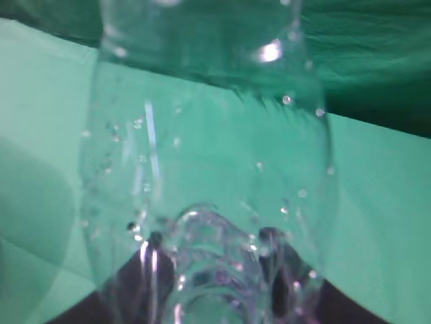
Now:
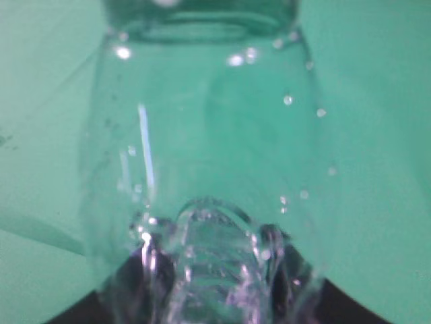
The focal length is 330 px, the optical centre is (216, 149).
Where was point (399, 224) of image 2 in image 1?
[373, 303]
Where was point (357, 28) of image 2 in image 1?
[360, 130]
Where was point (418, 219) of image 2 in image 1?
[385, 301]
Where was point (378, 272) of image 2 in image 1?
out of view
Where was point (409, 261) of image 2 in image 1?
out of view
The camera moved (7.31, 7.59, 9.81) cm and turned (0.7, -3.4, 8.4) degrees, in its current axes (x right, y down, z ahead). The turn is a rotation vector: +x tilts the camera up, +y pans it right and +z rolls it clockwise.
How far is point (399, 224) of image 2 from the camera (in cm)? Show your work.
Same point in image 1: (373, 303)
Lens distortion: small
Corrected for the turn = (373, 303) rotated by (-0.7, 3.4, -8.4) degrees = (421, 286)
Disparity in y = 286 - 224 = 62 px
Pixels from centre = 286 - 149 = 137 px
Depth = (focal length × move down - pixels from centre × move ahead) / disparity = (330 × 7.59 - 137 × 9.81) / 62 = (2504.7 - 1343.97) / 62 = 1160.73 / 62 = 18.7 cm
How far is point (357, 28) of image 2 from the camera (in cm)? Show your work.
Same point in image 1: (360, 130)
Lens distortion: small
Corrected for the turn = (360, 130) rotated by (-0.7, 3.4, -8.4) degrees = (380, 111)
Disparity in y = 111 - 28 = 83 px
Pixels from centre = 111 - 149 = -38 px
Depth = (focal length × move down - pixels from centre × move ahead) / disparity = (330 × 7.59 - (-38) × 9.81) / 83 = (2504.7 - (-372.78)) / 83 = 2877.48 / 83 = 34.7 cm
